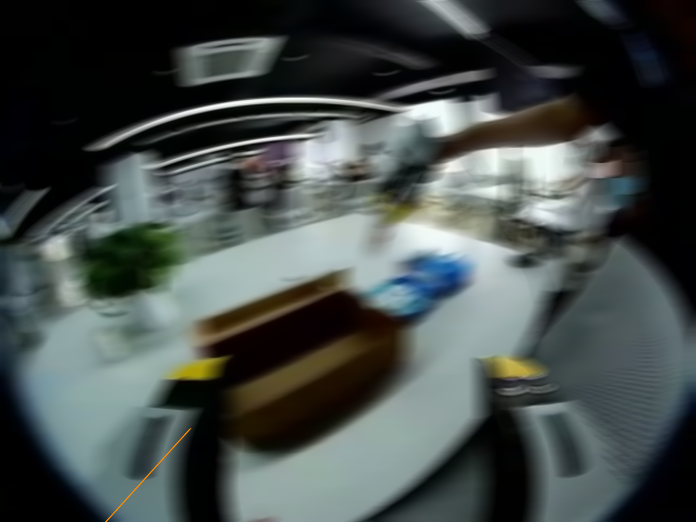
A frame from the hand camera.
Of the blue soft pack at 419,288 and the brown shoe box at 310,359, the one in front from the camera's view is the brown shoe box.
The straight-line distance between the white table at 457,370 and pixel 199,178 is 6871 mm.
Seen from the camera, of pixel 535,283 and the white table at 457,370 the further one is pixel 535,283.
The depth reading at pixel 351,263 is 744 mm.
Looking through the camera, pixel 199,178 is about 4990 mm away.
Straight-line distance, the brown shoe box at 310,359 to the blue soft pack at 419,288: 273 mm.
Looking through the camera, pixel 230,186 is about 2471 mm away.
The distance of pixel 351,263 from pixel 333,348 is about 378 mm.
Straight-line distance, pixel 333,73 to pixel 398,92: 1684 mm.
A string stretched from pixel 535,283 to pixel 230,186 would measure 3018 mm.
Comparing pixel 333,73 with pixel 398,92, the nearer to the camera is pixel 333,73.
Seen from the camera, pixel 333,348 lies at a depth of 398 mm.
